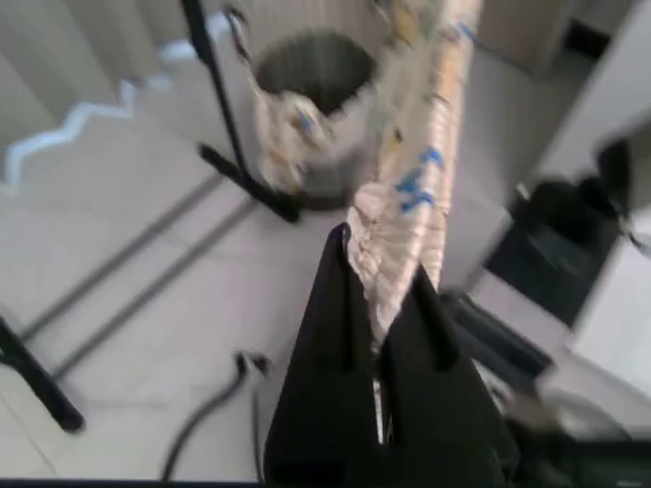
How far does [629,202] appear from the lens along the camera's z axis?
0.510 m

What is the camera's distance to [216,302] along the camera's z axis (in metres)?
1.116

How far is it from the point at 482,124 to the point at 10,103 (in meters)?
1.405

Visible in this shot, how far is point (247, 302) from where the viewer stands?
3.656 ft

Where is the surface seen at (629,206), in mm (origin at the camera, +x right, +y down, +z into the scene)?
(361, -44, 516)

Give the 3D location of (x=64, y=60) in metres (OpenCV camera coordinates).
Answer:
(-0.761, -0.537, 1.273)

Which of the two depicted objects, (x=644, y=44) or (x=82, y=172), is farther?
(x=82, y=172)

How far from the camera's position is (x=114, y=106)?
1439 mm

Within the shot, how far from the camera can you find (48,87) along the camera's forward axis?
1.287 metres

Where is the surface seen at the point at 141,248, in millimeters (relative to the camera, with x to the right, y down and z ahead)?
(-499, 14, 1193)

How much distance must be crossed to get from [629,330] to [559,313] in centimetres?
63.2

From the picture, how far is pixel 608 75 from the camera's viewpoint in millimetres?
795

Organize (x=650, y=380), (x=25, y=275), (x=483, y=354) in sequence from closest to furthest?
(x=483, y=354) < (x=650, y=380) < (x=25, y=275)

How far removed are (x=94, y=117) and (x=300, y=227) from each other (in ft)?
2.677

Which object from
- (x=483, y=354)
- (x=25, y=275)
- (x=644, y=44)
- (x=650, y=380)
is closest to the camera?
(x=483, y=354)

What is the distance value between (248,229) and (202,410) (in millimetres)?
479

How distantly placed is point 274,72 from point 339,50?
0.185m

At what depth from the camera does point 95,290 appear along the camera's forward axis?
1135mm

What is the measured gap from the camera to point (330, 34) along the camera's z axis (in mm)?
1168

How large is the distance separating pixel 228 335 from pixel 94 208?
0.578m

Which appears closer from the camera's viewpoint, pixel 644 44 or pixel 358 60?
pixel 644 44

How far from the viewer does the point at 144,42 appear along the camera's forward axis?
54.56 inches
